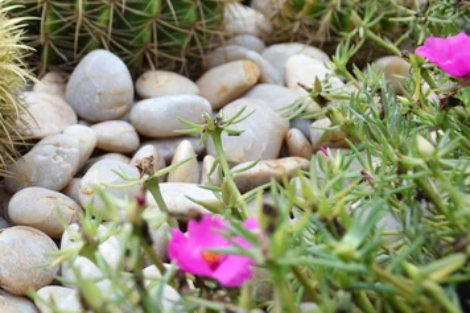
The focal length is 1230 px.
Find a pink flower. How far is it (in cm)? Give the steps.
Location: (205, 254)
Edges: (172, 235), (251, 266)
Apparent size = √((251 − 172)² + (266 − 235)²) = 85 px
Real size ≈ 3.5 cm
Distance from the camera = focal length × real size / apparent size = 1230 × 3.5 / 85 = 50.6 cm
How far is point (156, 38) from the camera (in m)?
0.860
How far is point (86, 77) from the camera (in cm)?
81.4
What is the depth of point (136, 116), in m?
0.800
